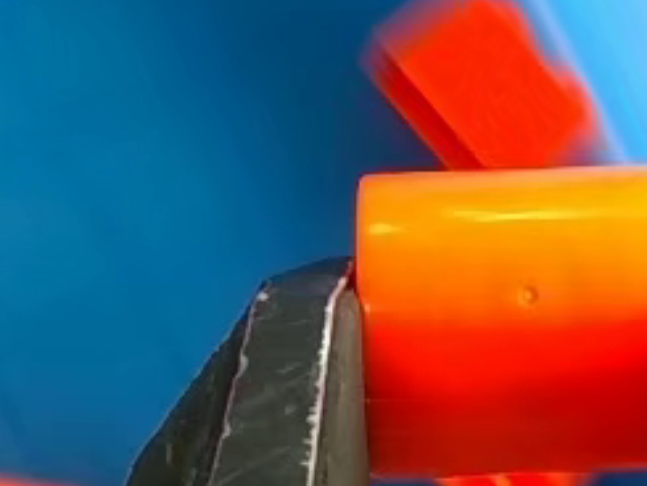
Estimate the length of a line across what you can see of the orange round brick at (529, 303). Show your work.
Actual span ≈ 2.9 cm
Endpoints: (526, 169), (534, 470)
Span in pixels = √((534 - 526)² + (470 - 169)²) = 301 px
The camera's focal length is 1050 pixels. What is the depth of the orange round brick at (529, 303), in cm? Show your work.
Depth = focal length · actual span / span in pixels = 1050 · 2.9 / 301 = 10.1 cm
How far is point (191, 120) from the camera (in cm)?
15.8
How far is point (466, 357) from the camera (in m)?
0.094
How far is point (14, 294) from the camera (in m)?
0.149
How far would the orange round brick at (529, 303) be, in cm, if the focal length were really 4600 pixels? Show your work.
Depth = focal length · actual span / span in pixels = 4600 · 2.9 / 301 = 44.3 cm
